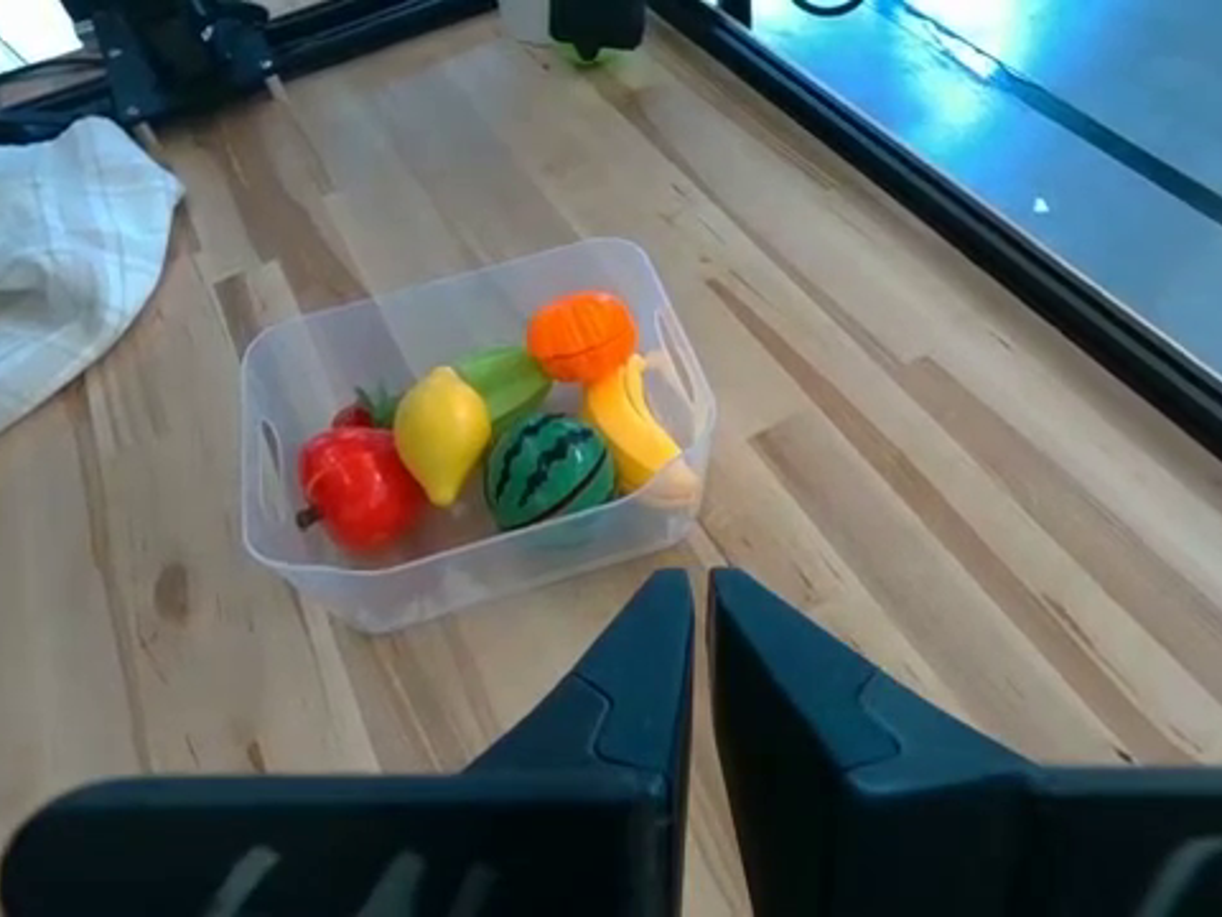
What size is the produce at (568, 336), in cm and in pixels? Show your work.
Real size ≈ 5.2 cm
Edges: (528, 336), (635, 336)
Size in pixels = 635 - 528 = 107 px
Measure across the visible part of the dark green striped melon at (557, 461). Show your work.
Real size ≈ 5.6 cm
Edges: (484, 483), (604, 448)
Size in pixels = √((604 - 484)² + (483 - 448)²) = 125 px
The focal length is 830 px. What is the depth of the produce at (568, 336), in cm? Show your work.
Depth = focal length × real size / size in pixels = 830 × 5.2 / 107 = 40.3 cm
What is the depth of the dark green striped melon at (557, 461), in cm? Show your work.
Depth = focal length × real size / size in pixels = 830 × 5.6 / 125 = 37.2 cm
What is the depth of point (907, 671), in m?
0.350
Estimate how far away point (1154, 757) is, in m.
0.319
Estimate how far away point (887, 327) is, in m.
0.473
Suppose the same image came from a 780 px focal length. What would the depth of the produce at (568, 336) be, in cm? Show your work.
Depth = focal length × real size / size in pixels = 780 × 5.2 / 107 = 37.9 cm
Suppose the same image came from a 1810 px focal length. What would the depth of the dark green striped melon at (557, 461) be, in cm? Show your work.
Depth = focal length × real size / size in pixels = 1810 × 5.6 / 125 = 81.1 cm
